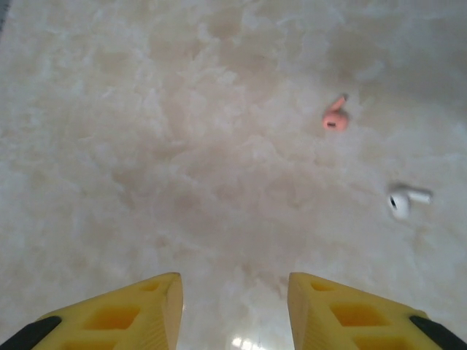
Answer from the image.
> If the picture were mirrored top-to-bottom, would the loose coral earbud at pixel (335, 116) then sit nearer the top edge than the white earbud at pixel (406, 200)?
No
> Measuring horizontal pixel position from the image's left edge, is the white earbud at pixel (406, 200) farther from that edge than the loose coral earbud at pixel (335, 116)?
Yes
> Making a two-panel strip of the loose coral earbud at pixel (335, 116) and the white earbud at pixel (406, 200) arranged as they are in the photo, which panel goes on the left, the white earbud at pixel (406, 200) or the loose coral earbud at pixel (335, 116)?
The loose coral earbud
